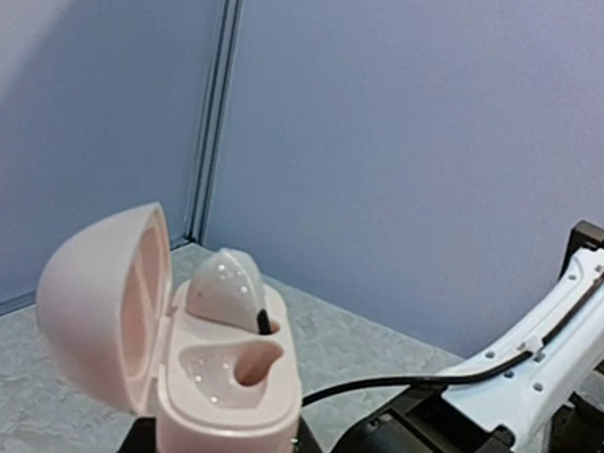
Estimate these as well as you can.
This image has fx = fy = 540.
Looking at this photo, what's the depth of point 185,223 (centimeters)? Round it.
From the look of it, point 185,223 is 108 centimeters from the camera.
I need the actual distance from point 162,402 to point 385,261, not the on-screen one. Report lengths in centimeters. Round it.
A string stretched from point 162,402 to point 385,261 would measure 89 centimeters.
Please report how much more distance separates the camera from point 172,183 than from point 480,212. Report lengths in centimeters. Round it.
Depth-wise, point 172,183 exceeds point 480,212 by 14 centimeters.
